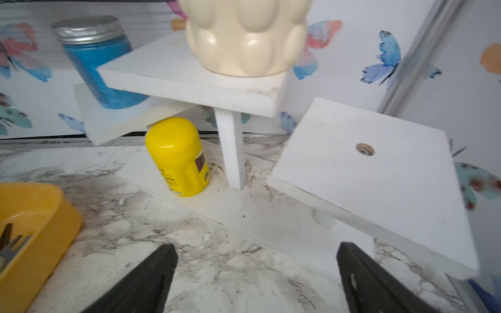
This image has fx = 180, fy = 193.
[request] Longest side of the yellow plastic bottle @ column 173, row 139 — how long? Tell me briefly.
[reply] Approximately 12 cm.
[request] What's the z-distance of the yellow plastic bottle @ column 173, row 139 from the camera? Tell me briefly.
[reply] 24 cm, roughly.
